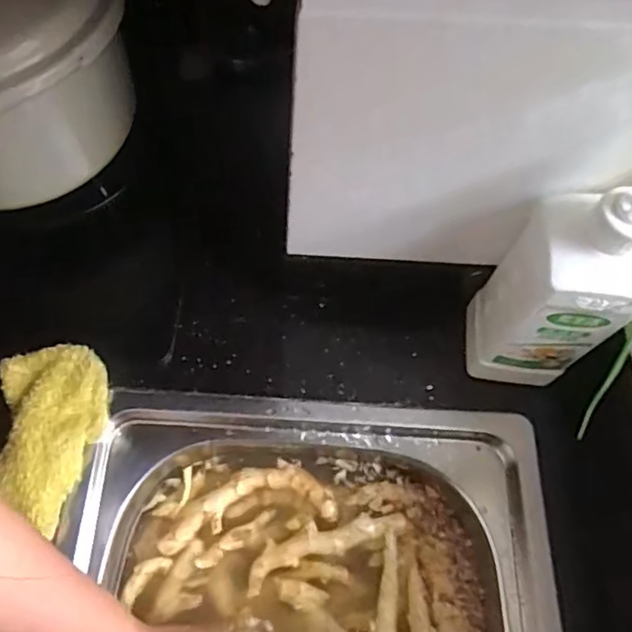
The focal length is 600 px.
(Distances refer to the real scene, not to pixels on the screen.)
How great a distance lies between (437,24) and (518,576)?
0.447 metres

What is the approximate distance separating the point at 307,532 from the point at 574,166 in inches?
15.75

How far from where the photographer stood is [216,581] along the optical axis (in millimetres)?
576

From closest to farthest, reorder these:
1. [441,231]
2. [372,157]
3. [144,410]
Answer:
[372,157]
[441,231]
[144,410]

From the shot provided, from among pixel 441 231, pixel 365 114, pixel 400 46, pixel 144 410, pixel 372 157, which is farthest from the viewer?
pixel 144 410

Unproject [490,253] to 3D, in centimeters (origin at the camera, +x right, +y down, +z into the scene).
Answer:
(14.8, -5.5, 52.2)

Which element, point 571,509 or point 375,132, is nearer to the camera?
point 375,132

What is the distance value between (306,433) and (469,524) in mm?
178

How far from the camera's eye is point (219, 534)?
586 mm

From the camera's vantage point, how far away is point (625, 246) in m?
0.390

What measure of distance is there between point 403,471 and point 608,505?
0.178 metres

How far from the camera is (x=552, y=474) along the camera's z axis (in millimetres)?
570

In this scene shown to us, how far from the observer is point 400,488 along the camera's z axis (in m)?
0.607

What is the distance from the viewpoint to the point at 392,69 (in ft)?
1.127

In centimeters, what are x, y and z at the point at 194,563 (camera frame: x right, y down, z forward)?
(-11.4, 22.8, 57.5)

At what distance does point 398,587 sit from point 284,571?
105 mm

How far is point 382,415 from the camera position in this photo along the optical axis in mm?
570

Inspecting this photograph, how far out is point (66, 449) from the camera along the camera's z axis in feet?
1.682

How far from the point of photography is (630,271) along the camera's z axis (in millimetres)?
403

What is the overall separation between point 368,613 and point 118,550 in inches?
9.35

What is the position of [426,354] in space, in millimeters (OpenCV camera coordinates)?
(105, 35, 593)

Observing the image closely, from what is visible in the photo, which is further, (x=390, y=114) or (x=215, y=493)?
(x=215, y=493)

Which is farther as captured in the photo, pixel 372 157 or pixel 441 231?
pixel 441 231
